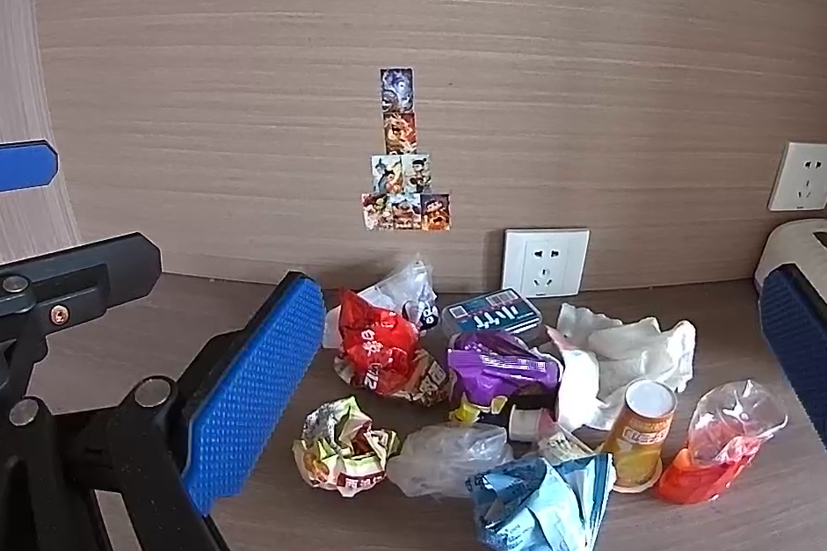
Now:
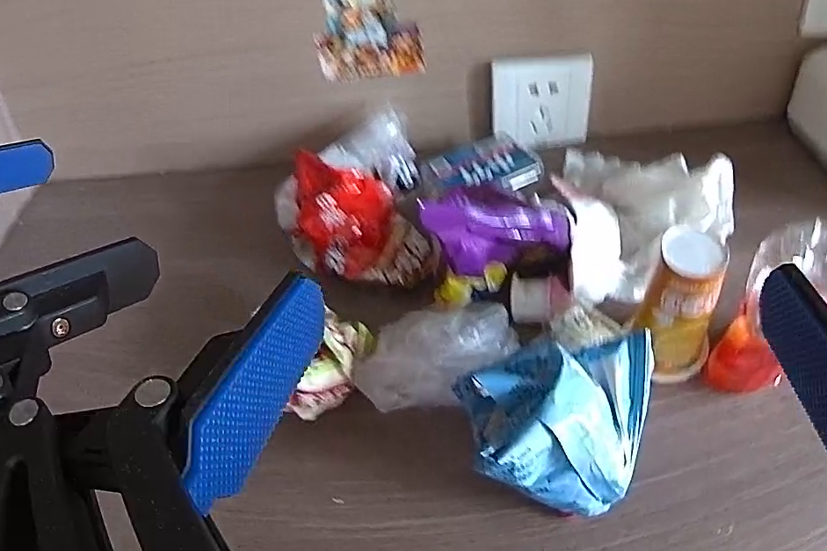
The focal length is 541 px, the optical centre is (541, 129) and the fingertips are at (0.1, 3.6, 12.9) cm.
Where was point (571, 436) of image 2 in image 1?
[548, 521]
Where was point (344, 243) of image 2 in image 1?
[379, 368]
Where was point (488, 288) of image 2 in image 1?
[492, 413]
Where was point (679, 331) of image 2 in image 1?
[637, 456]
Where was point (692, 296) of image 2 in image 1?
[646, 432]
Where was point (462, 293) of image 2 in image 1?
[472, 415]
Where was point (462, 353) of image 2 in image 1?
[471, 460]
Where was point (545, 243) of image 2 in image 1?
[539, 383]
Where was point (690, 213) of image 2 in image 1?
[655, 366]
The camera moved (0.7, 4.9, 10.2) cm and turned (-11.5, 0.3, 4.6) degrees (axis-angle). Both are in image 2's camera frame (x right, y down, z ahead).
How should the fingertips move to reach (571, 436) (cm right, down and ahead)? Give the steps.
Match in image 1: (548, 521)
Lens distortion: too large to triangulate
Depth ≈ 18.7 cm
Right of the camera ≈ 1.2 cm
Down from the camera ≈ 12.0 cm
Offset = (right, down, depth) - fingertips = (1.2, 12.0, 18.7) - (0.1, 3.6, 12.9) = (1.1, 8.4, 5.8) cm
Between the fingers? no
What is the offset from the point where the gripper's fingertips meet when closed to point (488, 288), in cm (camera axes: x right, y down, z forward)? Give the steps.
Match in image 1: (492, 413)
Lens distortion: large, but it has little effect on this depth
Without the rotation = (492, 413) rotated by (11.5, -0.3, -4.6) degrees = (510, 289)
Parallax in x = 510 - 488 = 22 px
Pixels from centre = 510 - 541 = -31 px
Depth = (focal length × move right - pixels from centre × move ahead) / parallax = (541 × 0.7 - (-31) × 10.2) / 22 = (378.7 - (-316.2)) / 22 = 694.9 / 22 = 31.6 cm
Right of the camera ≈ -3.2 cm
Down from the camera ≈ 9.6 cm
Offset = (right, down, depth) - fingertips = (-3.2, 9.6, 31.6) - (0.1, 3.6, 12.9) = (-3.3, 6.0, 18.7) cm
Between the fingers? no
